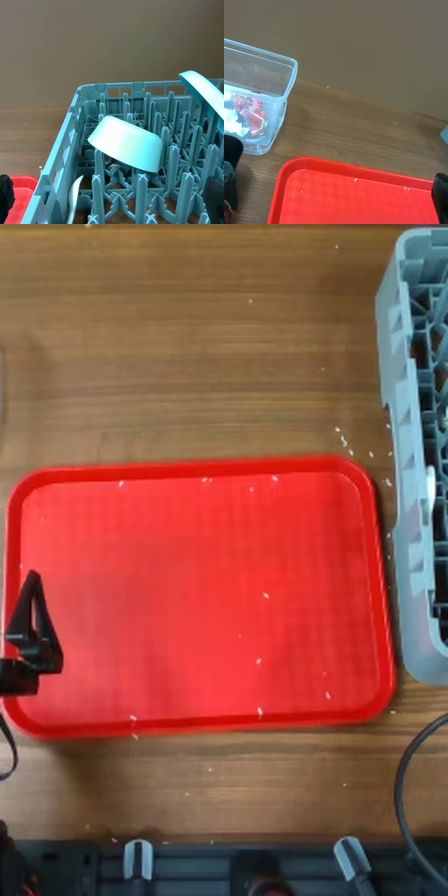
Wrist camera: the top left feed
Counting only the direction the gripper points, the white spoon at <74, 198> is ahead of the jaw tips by 0.12 m.
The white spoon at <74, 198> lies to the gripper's left.
